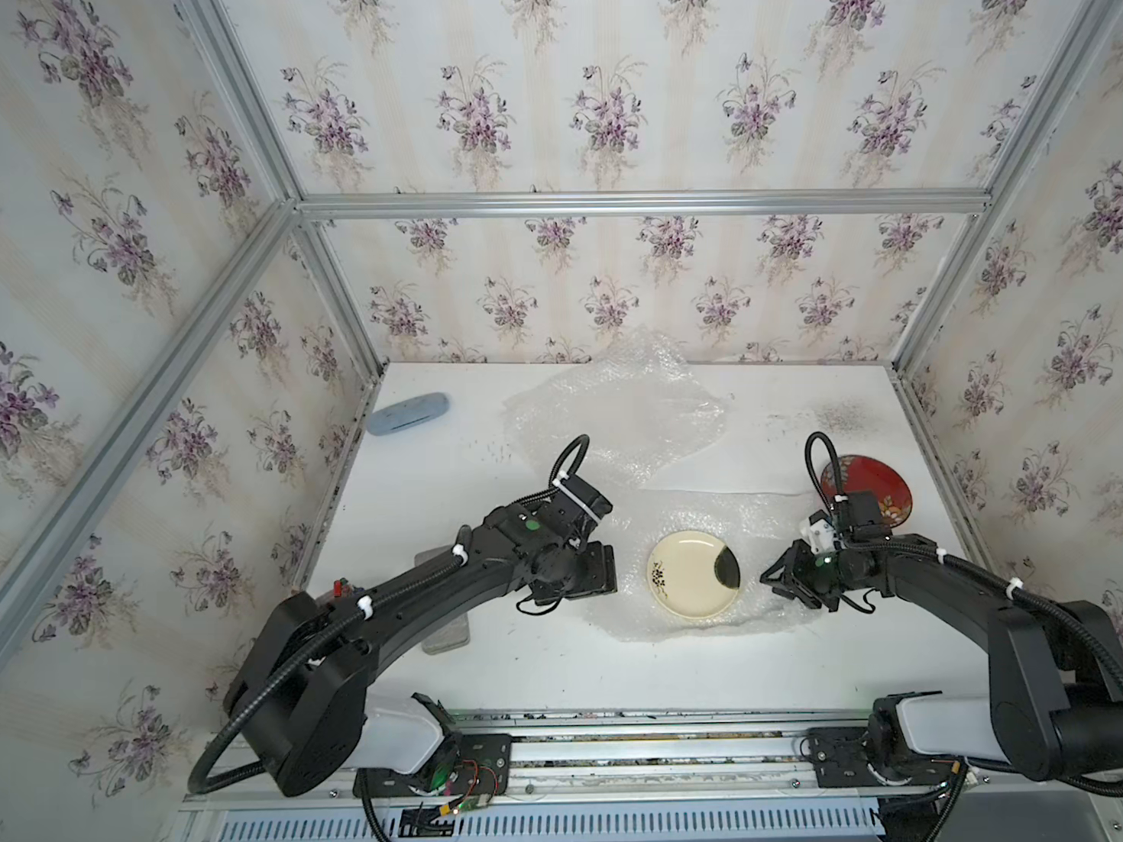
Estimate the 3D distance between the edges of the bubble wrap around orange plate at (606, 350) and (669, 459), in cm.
29.0
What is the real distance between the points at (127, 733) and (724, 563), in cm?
79.4
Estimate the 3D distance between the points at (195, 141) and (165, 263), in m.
0.184
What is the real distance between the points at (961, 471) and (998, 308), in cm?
31.8
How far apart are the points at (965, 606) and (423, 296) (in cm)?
103.7
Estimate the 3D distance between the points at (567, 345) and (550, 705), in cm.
71.2
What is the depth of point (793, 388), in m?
1.206
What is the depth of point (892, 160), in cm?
94.1
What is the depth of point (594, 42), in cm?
81.4
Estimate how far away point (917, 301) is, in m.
1.161
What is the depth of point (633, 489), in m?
1.024
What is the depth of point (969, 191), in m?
0.964
